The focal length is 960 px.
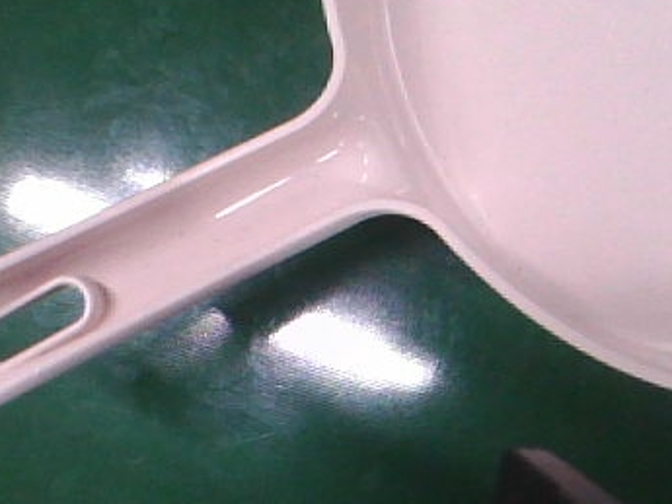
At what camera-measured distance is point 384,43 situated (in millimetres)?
299

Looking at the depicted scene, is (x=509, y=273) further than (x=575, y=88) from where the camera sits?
No

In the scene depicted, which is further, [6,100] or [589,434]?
[6,100]

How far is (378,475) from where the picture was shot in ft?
0.961

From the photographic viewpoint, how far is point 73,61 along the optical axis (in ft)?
1.051

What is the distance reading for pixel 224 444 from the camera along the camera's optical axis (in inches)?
11.76

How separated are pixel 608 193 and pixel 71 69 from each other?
175 mm

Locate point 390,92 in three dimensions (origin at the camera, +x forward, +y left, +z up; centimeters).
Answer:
(29.3, -1.6, 4.8)

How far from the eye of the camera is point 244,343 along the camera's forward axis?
30.1 centimetres

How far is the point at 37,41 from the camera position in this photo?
1.058ft

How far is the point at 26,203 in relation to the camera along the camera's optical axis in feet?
1.038

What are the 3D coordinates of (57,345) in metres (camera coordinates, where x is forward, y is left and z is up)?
(0.218, 0.065, -0.022)

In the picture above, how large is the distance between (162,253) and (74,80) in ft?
0.383

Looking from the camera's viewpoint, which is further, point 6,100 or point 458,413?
point 6,100

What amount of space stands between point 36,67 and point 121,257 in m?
0.123

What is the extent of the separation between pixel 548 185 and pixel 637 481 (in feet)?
0.287

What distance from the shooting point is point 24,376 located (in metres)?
0.214

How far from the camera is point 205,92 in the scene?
1.027ft

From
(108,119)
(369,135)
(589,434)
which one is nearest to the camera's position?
(369,135)

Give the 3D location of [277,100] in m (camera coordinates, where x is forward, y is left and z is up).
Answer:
(0.308, 0.019, 0.048)

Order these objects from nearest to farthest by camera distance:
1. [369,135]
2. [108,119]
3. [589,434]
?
[369,135], [589,434], [108,119]

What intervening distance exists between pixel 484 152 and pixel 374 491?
107 millimetres

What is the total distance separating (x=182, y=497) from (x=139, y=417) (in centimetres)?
2.9
